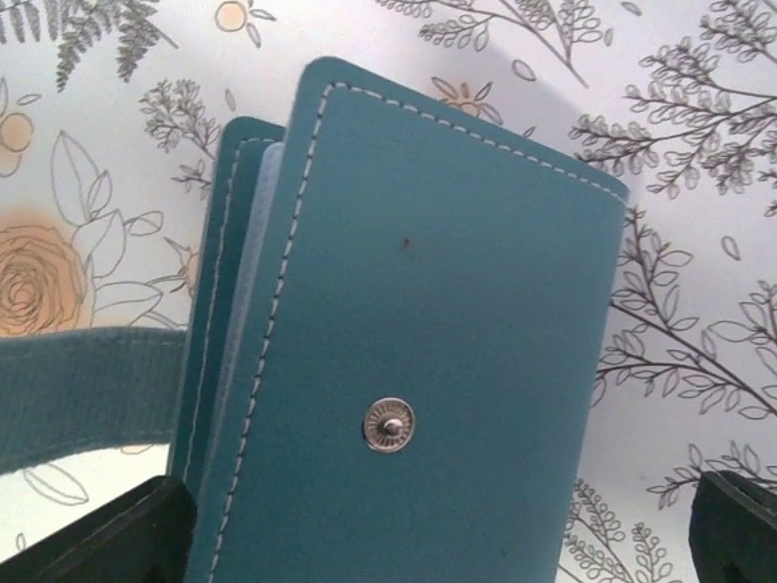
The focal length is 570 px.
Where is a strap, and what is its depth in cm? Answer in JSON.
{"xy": [25, 401], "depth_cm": 7.8}
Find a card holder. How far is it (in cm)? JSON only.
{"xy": [401, 372], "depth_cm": 8.9}
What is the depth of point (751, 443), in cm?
12.1
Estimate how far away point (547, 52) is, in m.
0.130
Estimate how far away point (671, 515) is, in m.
0.122
